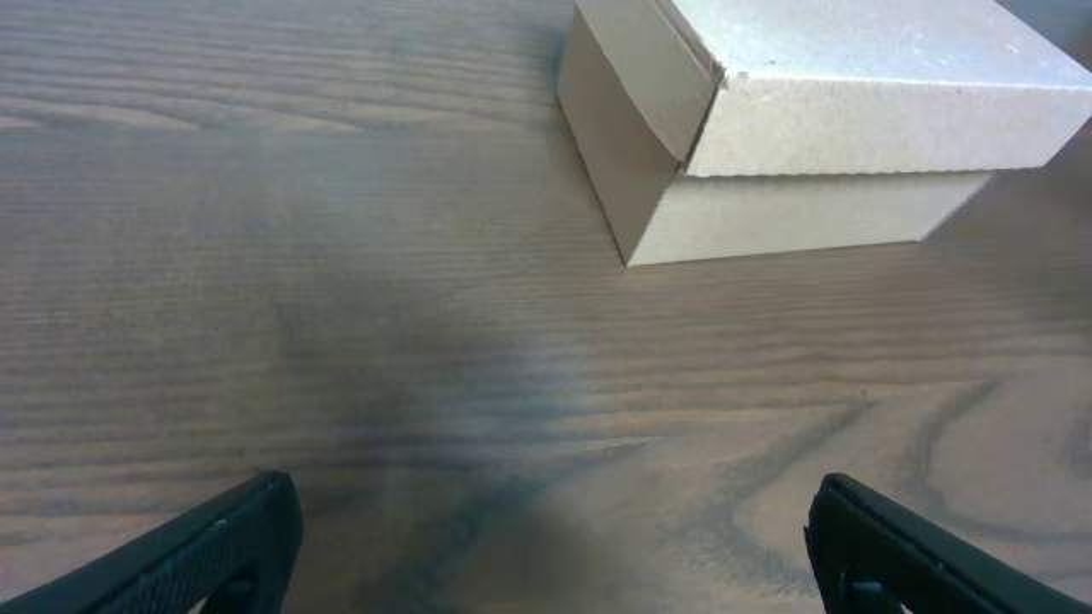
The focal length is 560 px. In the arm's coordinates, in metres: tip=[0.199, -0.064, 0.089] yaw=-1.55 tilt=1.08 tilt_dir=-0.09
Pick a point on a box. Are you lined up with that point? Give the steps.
Box: at (768, 145)
Spot straight below the gripper: (480, 591)
Offset right in the picture ≈ 0.085 m
Offset up in the picture ≈ 0.138 m
Picture right, in the arm's axes = (cos(yaw), sin(yaw)) = (cos(-1.55), sin(-1.55)) = (0.021, -1.000)
Picture up, in the arm's axes = (-sin(yaw), cos(yaw)) = (1.000, 0.021)
Move = offset right * picture right + offset up * picture up = 0.085 * (0.021, -1.000) + 0.138 * (1.000, 0.021) = (0.140, -0.082) m
Goal = tip + move = (0.199, -0.064) + (0.140, -0.082) = (0.339, -0.146) m
Distance to move = sqrt(0.140^2 + (-0.082)^2) = 0.162 m
Lined up (within 0.02 m)? 0.162 >= 0.02, so no
